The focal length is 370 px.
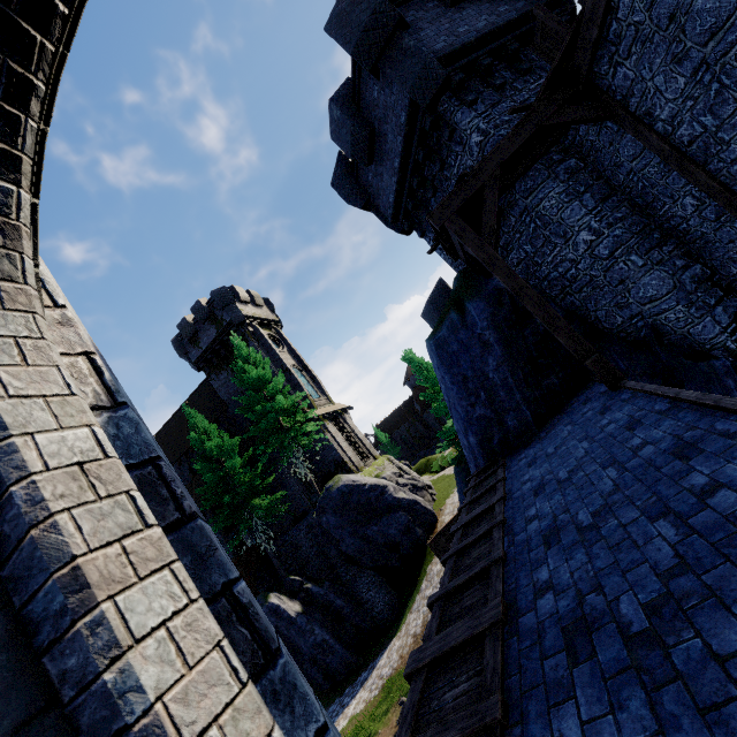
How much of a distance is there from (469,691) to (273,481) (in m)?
27.0

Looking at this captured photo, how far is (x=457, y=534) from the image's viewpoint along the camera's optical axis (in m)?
6.02

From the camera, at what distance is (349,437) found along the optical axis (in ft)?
107

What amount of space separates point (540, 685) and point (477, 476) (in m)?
6.84

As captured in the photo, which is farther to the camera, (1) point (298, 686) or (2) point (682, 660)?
(2) point (682, 660)

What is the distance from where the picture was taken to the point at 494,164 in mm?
7504

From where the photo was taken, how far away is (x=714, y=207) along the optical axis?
6.74m

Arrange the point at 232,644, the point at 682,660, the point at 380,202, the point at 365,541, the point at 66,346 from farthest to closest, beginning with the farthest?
the point at 365,541, the point at 380,202, the point at 682,660, the point at 66,346, the point at 232,644

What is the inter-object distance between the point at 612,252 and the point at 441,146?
17.8 feet

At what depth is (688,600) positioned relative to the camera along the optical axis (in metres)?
2.11

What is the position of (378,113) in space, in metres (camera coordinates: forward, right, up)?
(10.92, 0.29, 7.56)

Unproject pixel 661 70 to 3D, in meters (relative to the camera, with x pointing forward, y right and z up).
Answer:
(5.54, 4.41, 4.48)

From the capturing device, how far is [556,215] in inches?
345

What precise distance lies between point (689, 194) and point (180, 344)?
35453mm

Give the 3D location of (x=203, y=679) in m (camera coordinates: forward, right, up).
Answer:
(0.70, -0.31, -0.59)

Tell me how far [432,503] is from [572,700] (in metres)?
26.8

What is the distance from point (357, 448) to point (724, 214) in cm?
2853

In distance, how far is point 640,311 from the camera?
8500 mm

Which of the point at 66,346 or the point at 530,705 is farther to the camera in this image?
the point at 530,705

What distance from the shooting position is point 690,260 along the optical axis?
26.7 feet

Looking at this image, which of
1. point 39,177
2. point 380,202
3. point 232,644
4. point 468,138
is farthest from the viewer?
point 380,202

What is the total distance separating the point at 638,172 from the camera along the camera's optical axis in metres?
7.66

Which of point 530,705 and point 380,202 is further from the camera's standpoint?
point 380,202
